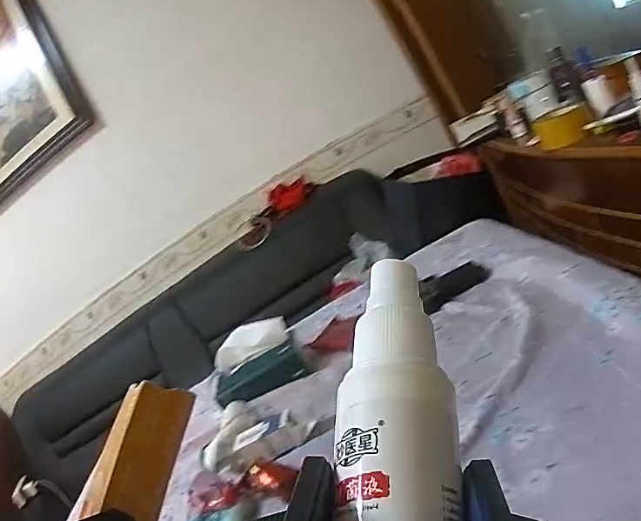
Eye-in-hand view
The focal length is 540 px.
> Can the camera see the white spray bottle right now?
yes
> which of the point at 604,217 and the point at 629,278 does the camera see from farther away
the point at 604,217
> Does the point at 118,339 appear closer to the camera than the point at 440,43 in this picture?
no
